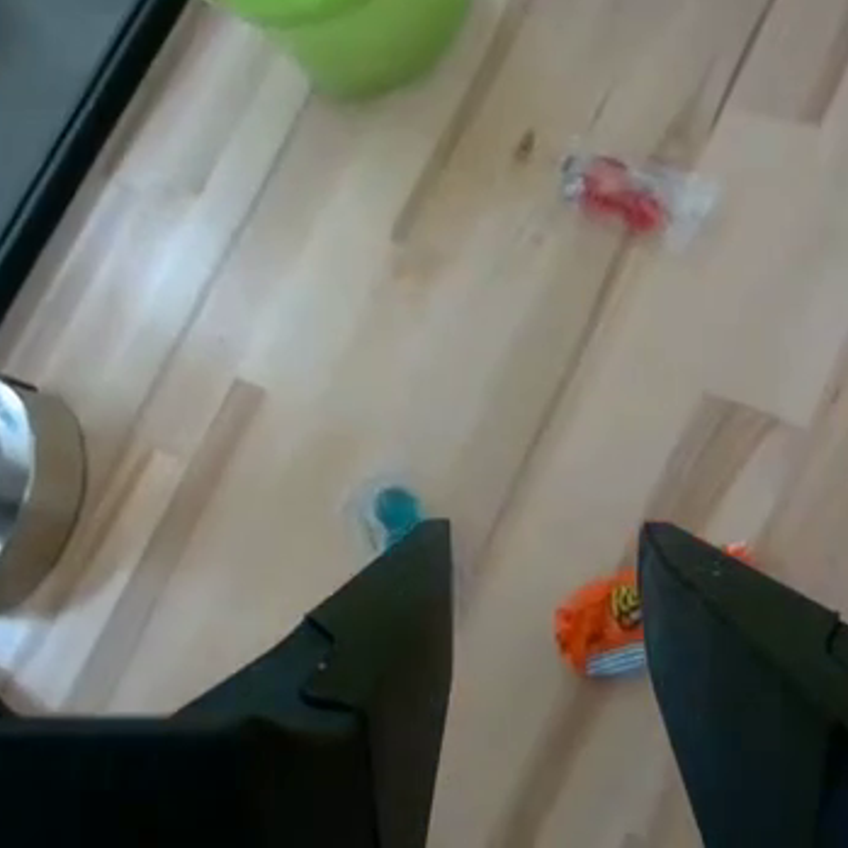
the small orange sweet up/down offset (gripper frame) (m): down 0.120
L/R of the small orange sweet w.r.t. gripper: right
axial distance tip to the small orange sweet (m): 0.158
